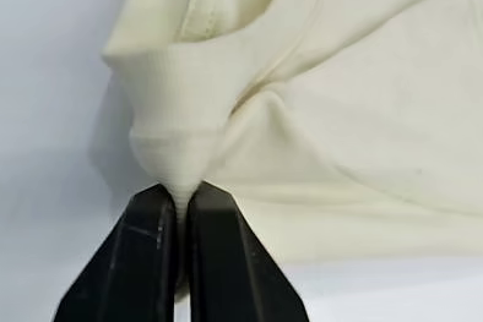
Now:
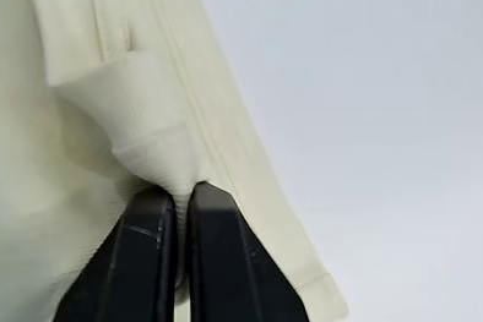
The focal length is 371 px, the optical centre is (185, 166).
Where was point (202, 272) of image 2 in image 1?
on the gripper
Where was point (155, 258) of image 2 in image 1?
on the gripper
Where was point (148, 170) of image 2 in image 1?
moved
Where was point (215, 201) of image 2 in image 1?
on the gripper
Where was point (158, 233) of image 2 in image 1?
on the gripper
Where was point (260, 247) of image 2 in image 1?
on the gripper
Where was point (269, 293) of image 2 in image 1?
on the gripper
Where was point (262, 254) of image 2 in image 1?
on the gripper
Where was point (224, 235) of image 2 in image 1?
on the gripper
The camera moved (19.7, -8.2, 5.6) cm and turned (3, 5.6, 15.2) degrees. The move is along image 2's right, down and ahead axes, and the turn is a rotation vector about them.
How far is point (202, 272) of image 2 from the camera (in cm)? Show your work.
Same point in image 1: it moves with the camera, so can't triangulate
Depth by eye ≈ 6.3 cm
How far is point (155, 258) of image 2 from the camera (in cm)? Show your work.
Same point in image 1: it moves with the camera, so can't triangulate
Depth by eye ≈ 6.6 cm
